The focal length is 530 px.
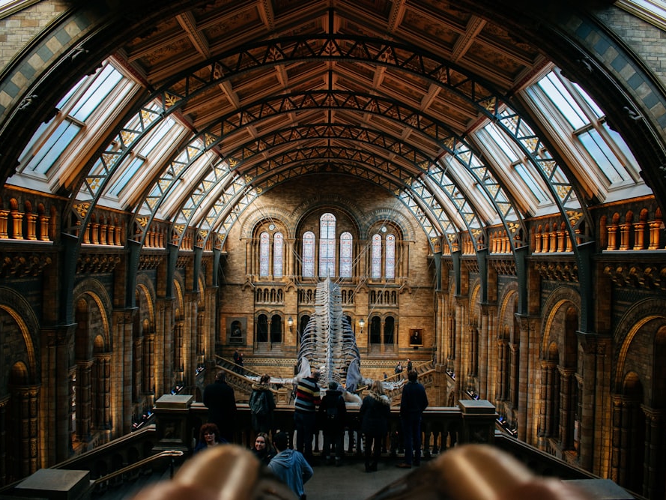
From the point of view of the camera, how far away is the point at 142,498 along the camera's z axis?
1022 millimetres

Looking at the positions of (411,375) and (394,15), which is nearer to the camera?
(411,375)

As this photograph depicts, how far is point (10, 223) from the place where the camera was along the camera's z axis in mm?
10842

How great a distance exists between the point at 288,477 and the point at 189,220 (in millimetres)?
17655

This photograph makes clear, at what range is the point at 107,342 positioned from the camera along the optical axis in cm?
1650

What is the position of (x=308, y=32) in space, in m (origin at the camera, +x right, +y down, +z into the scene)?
(-0.62, -5.40, 13.19)

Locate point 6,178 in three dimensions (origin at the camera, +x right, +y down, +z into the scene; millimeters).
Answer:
(-5031, -1108, 8155)

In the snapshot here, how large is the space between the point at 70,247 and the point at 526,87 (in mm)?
11181

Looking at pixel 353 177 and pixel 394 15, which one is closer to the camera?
pixel 394 15

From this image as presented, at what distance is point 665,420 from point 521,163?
744 cm

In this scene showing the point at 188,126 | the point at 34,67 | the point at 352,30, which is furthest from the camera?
the point at 188,126

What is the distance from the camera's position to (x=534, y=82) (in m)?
11.2

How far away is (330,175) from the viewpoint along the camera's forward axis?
3372cm

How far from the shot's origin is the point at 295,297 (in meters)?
34.0

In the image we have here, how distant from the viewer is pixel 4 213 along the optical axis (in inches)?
412

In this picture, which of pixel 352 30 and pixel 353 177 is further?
pixel 353 177

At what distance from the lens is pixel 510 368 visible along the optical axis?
2007cm

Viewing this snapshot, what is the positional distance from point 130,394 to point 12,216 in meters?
8.69

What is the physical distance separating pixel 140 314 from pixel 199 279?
330 inches

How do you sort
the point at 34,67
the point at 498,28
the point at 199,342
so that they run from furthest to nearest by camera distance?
1. the point at 199,342
2. the point at 498,28
3. the point at 34,67

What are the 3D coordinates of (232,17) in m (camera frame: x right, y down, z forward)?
(-2.10, -4.86, 11.11)

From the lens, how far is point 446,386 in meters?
29.3

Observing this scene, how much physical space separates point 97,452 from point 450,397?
22348mm
